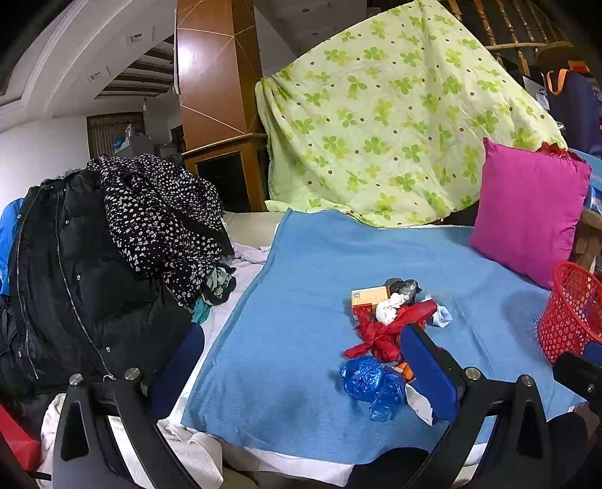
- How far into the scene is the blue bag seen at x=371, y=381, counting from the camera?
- I'd estimate 27.3 cm.
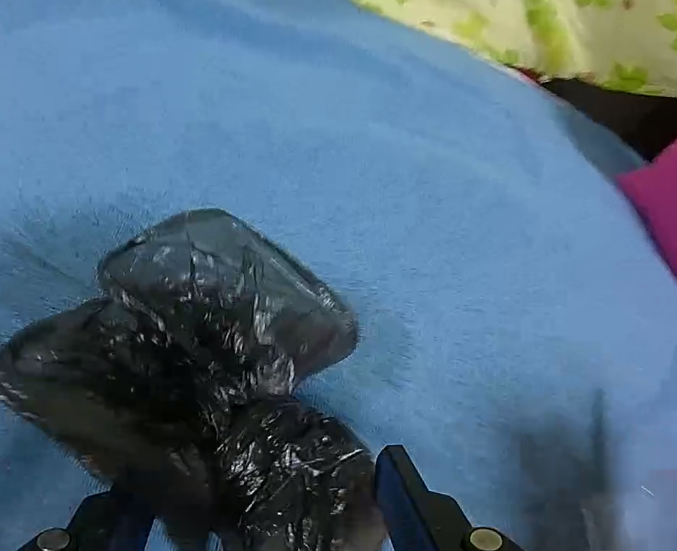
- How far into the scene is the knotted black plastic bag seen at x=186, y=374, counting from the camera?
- I'd estimate 10.5 cm.
